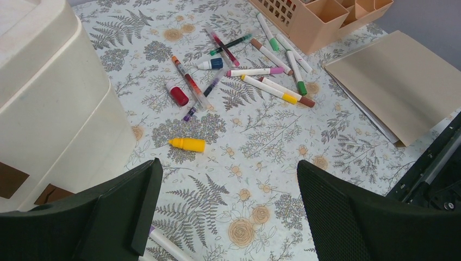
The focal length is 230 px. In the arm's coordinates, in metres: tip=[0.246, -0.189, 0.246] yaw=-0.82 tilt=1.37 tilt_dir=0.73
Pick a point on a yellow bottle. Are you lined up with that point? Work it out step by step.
Yellow bottle: pixel (189, 144)
Going straight down, the gripper lands at: (208, 218)
Gap right in the image ≈ -0.039 m
Gap up in the image ≈ 0.113 m
Image right, in the arm's axes = (cos(yaw), sin(yaw)) = (cos(-0.82), sin(-0.82)) = (0.682, -0.731)
Image up, in the arm's axes = (-sin(yaw), cos(yaw)) = (0.731, 0.682)
Move = gap right × image right + gap up × image up = -0.039 × (0.682, -0.731) + 0.113 × (0.731, 0.682) = (0.056, 0.106) m
Target = tip + move = (0.246, -0.189) + (0.056, 0.106) = (0.302, -0.083) m
Distance to move = √(0.056² + 0.106²) = 0.120 m
Lined up (within 0.02 m)? 0.120 ≥ 0.02, so no
